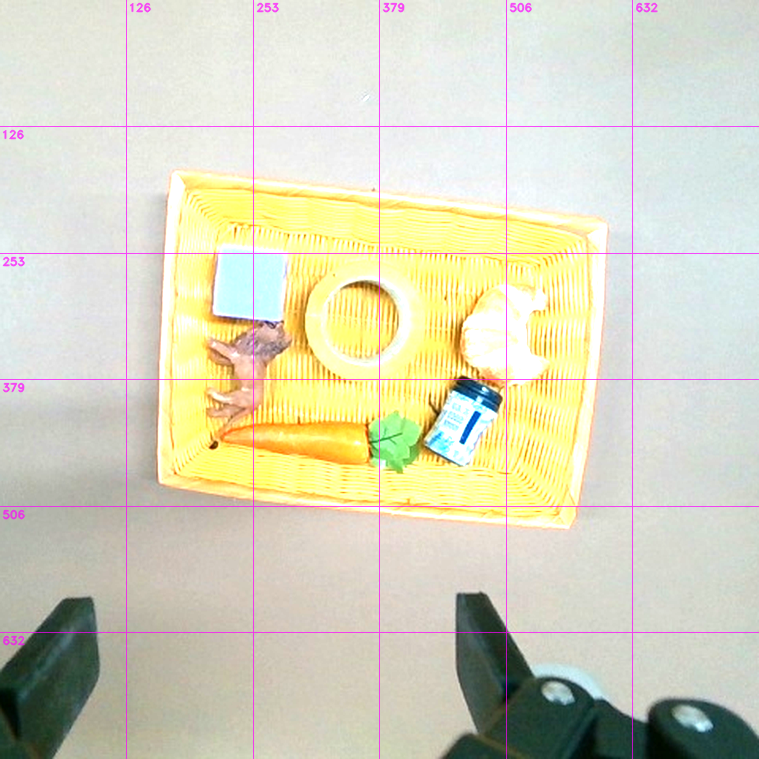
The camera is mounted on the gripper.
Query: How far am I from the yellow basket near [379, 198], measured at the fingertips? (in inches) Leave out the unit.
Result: 16.9
